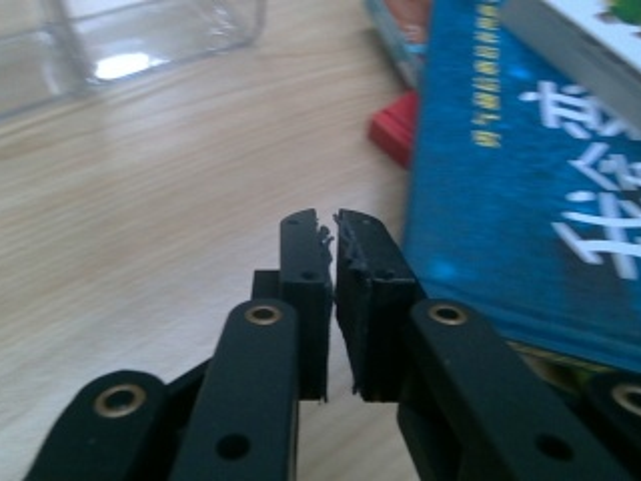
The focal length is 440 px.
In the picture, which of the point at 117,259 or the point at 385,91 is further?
the point at 385,91

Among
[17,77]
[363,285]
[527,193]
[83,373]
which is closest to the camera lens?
[363,285]

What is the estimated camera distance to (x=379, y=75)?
199mm

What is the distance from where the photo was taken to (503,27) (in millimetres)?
181

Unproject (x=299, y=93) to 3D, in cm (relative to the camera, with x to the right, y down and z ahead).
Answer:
(-0.9, -6.3, 18.6)

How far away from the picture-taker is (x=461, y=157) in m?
0.141

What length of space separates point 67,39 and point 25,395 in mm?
151

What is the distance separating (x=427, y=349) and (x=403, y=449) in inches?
2.77

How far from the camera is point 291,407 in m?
0.052

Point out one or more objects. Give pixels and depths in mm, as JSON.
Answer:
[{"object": "blue book", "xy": [551, 201], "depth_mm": 138}]

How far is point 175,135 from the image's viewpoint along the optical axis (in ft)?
0.537

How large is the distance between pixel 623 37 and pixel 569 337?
0.114 m

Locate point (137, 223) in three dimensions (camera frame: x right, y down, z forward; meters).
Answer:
(-0.062, -0.006, 0.142)

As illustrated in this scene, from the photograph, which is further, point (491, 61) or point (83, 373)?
point (491, 61)

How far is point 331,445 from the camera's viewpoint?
0.119 m

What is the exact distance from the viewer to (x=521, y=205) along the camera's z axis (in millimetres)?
135

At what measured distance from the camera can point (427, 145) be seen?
0.464 feet

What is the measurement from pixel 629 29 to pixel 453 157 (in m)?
0.086
